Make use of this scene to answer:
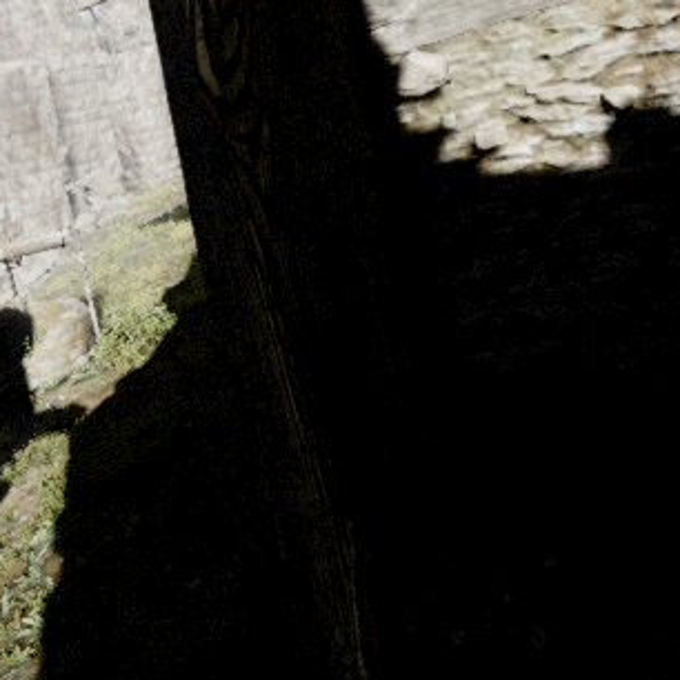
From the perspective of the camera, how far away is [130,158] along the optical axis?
20.2 metres

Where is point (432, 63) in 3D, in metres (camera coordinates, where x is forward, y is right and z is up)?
(4.13, 0.56, 1.68)

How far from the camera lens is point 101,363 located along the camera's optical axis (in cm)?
984

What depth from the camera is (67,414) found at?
851 cm

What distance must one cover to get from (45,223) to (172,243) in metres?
4.95

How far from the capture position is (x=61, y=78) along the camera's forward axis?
23.0 m

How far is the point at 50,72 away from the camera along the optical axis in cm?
2254

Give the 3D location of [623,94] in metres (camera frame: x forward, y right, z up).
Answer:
(4.06, 1.63, 1.43)

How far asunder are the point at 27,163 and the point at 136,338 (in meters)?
9.25

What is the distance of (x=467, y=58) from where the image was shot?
4.15m

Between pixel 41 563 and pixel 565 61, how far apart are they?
535cm

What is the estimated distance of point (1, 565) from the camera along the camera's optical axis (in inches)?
235

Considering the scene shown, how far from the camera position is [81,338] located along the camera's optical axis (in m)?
10.1

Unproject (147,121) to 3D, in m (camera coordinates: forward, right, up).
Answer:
(19.57, -5.62, 6.38)

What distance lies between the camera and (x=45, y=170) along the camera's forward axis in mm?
16546
